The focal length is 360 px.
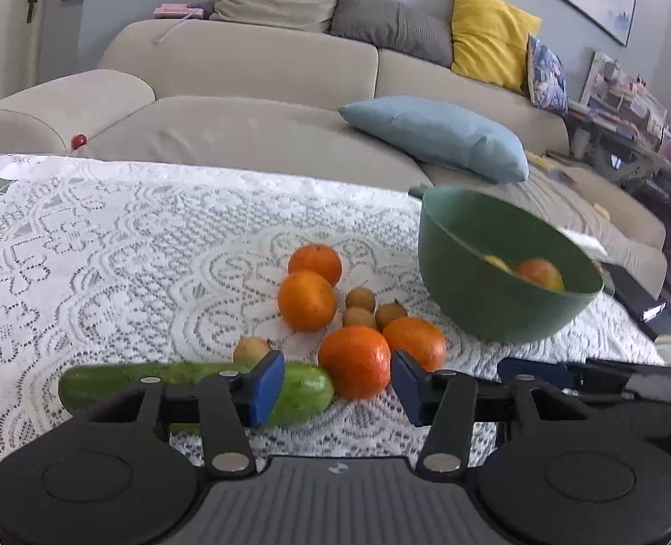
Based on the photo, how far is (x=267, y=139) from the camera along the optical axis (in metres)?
0.631

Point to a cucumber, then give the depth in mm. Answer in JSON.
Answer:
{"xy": [183, 371], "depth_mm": 164}

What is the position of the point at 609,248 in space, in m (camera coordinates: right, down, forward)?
(0.750, -0.065, 0.775)

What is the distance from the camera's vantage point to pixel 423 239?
0.986ft

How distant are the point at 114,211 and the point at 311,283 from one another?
0.256 metres

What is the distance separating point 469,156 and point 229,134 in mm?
499

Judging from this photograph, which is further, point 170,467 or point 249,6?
point 249,6

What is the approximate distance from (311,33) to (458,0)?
649 millimetres

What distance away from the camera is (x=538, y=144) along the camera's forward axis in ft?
4.351

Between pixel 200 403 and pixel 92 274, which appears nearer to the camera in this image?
pixel 200 403

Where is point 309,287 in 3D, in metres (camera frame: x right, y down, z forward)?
(-0.018, 0.010, 0.246)

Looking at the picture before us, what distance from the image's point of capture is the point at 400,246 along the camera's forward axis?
406 mm

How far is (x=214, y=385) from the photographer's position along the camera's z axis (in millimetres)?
96

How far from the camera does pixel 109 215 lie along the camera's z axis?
33.2 centimetres

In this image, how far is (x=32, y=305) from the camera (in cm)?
20.6

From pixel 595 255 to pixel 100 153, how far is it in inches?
37.04

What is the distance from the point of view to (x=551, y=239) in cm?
35.7

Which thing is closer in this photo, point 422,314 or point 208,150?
point 422,314
